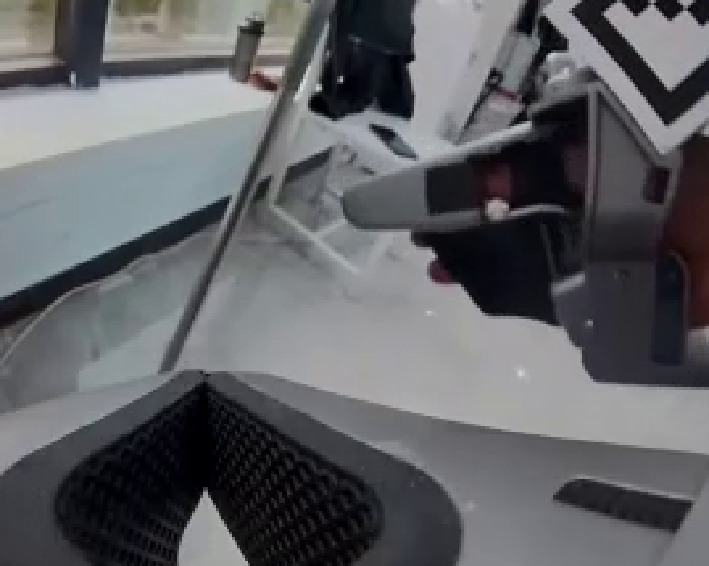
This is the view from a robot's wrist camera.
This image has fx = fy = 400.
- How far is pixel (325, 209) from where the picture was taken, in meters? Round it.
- I'd say 1.48 meters.
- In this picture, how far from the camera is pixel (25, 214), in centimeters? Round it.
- It's roughly 50 centimeters from the lens.
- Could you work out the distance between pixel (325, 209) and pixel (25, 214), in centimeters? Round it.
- Around 108 centimeters, point to point.
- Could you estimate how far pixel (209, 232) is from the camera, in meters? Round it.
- Its depth is about 1.10 meters.
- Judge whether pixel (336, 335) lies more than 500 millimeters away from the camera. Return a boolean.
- true
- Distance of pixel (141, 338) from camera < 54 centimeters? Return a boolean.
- false
